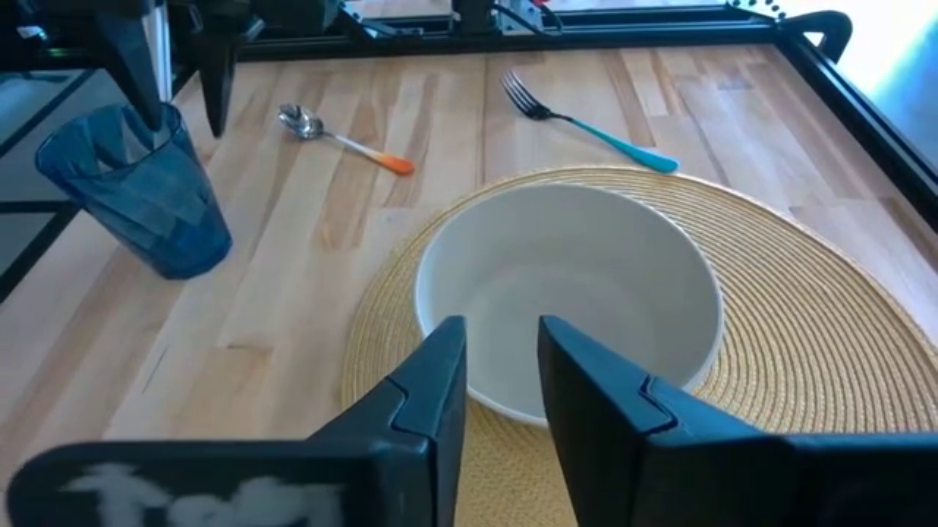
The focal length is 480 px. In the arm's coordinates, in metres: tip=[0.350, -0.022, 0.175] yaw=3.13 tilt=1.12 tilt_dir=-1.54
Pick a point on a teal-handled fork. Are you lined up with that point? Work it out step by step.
Teal-handled fork: pixel (652, 158)
Spot straight below the gripper: below the image
Error right in the image ~ 0.142 m
Error up in the image ~ 0.301 m
Image right, in the arm's axes = (cos(yaw), sin(yaw)) = (cos(3.13), sin(3.13)) = (-1.000, 0.012)
Image up, in the arm's axes = (-sin(yaw), cos(yaw)) = (-0.012, -1.000)
Move = error right * image right + error up * image up = 0.142 * (-1.000, 0.012) + 0.301 * (-0.012, -1.000) = (-0.146, -0.299) m
New position = tip + move = (0.350, -0.022) + (-0.146, -0.299) = (0.204, -0.321) m
Length of the move = sqrt((-0.146)**2 + (-0.299)**2) = 0.333 m
Lined up (within 0.02 m)? 0.333 >= 0.02, so no
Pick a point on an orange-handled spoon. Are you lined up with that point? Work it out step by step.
Orange-handled spoon: pixel (345, 139)
Spot straight below the gripper: below the image
Error right in the image ~ -0.149 m
Error up in the image ~ 0.357 m
Image right, in the arm's axes = (cos(yaw), sin(yaw)) = (cos(3.13), sin(3.13)) = (-1.000, 0.012)
Image up, in the arm's axes = (-sin(yaw), cos(yaw)) = (-0.012, -1.000)
Move = error right * image right + error up * image up = -0.149 * (-1.000, 0.012) + 0.357 * (-0.012, -1.000) = (0.145, -0.359) m
New position = tip + move = (0.350, -0.022) + (0.145, -0.359) = (0.495, -0.381) m
Length of the move = sqrt(0.145**2 + (-0.359)**2) = 0.387 m
Lined up (within 0.02 m)? 0.387 >= 0.02, so no
